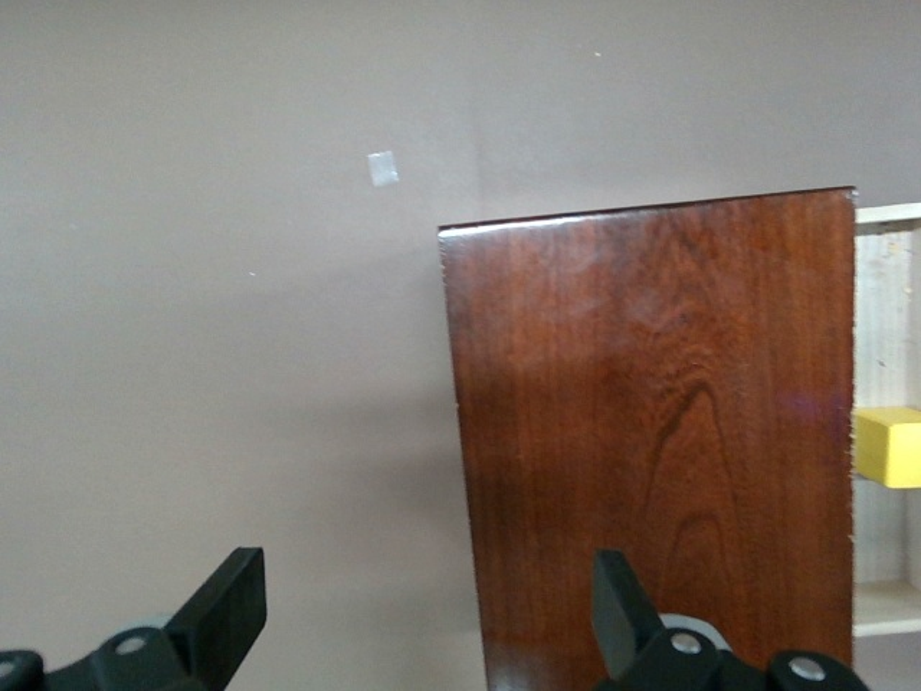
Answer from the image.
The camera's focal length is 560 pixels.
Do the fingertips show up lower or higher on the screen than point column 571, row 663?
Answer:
higher
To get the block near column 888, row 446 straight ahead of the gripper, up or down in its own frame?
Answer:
down
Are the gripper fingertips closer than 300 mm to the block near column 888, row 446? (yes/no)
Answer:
no
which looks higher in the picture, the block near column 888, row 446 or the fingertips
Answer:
the block near column 888, row 446
